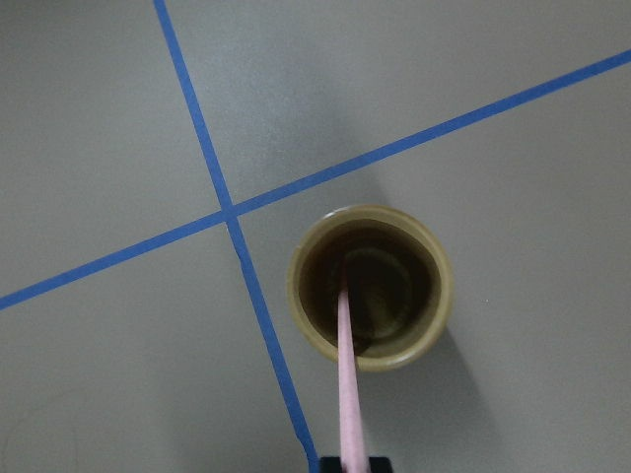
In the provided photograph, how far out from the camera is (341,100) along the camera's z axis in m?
0.39

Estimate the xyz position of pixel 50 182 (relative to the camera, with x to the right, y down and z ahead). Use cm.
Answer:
(-23.4, -4.6, 40.0)

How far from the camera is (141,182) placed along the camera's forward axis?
39.0cm

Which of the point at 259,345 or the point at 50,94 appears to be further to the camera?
the point at 50,94

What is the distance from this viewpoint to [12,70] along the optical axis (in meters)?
0.43

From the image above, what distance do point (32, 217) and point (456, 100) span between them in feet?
1.23

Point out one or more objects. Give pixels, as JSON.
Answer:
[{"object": "salmon-pink chopstick", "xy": [344, 378]}, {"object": "brown cup", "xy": [434, 297]}]

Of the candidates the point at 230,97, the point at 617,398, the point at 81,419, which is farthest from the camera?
the point at 230,97

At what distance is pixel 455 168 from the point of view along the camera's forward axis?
362 millimetres

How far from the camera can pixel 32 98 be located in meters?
0.42

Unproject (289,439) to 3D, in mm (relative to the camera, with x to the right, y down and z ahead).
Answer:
(-20, 149, 331)

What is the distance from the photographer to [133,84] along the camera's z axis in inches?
16.23

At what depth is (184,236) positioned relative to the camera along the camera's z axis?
0.38 m

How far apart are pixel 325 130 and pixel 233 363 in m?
0.20

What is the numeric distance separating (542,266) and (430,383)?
0.395 ft

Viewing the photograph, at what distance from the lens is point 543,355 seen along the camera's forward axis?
325 mm

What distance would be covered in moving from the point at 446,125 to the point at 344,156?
0.09 meters

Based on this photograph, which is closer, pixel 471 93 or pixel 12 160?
pixel 471 93
